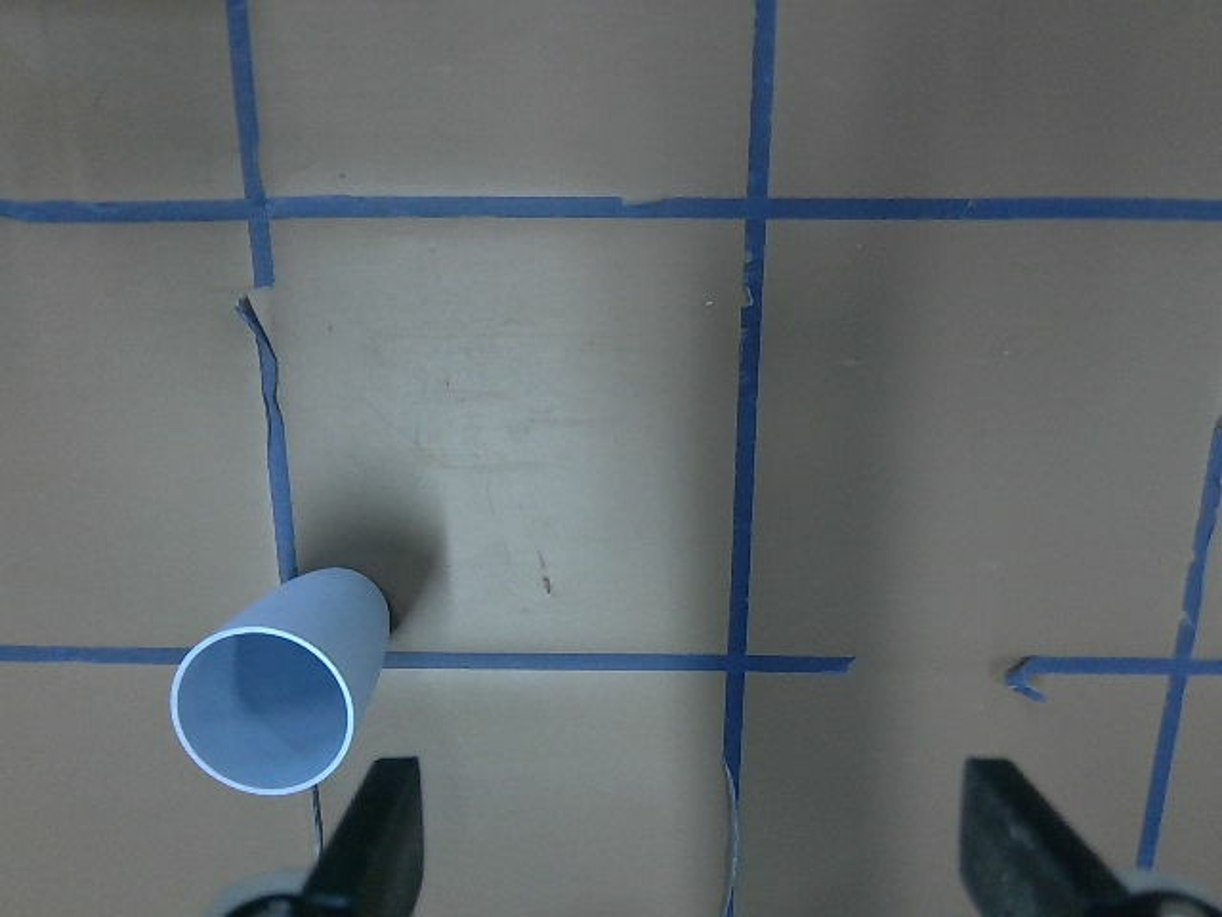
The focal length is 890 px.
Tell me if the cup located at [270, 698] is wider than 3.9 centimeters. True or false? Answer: true
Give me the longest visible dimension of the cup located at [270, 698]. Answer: 10.9 centimeters
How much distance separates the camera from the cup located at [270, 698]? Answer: 43.6 centimeters
